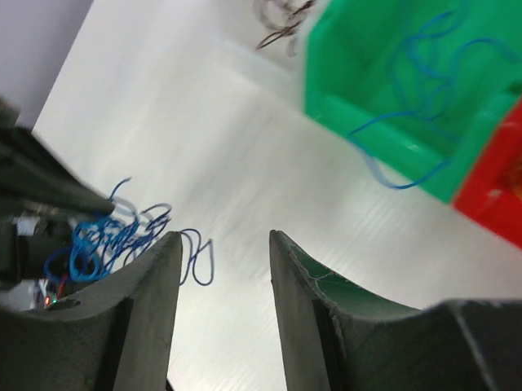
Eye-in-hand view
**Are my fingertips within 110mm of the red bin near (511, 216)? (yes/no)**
no

